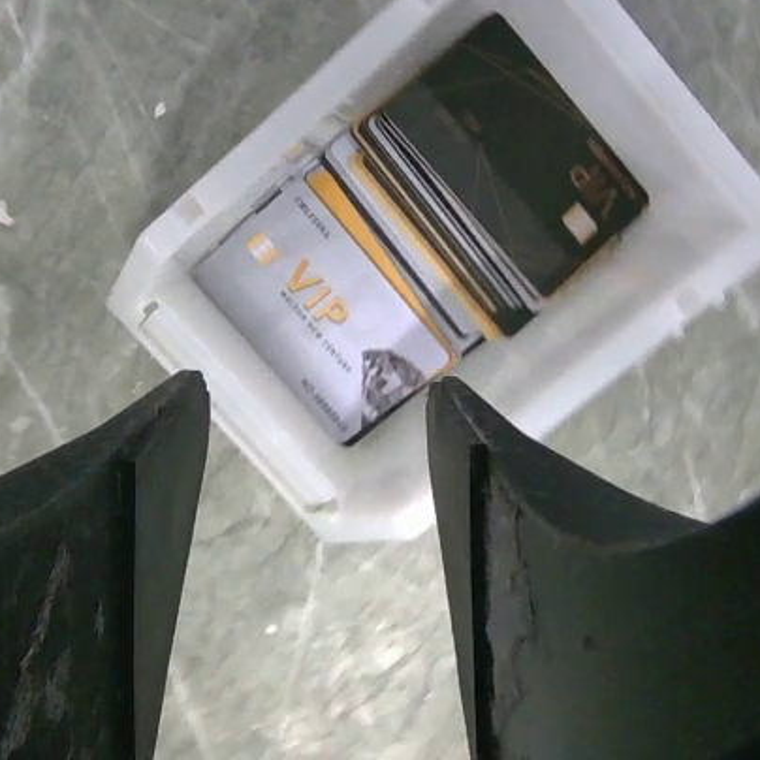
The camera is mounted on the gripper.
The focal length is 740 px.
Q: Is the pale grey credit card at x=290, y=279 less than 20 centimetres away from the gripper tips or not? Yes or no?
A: Yes
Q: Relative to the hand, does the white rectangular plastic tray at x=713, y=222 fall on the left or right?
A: Right
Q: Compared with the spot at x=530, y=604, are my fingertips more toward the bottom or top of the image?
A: Top
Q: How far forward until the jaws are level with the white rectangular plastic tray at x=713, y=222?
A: About 7.0 centimetres
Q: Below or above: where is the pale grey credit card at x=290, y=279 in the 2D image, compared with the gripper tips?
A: Above
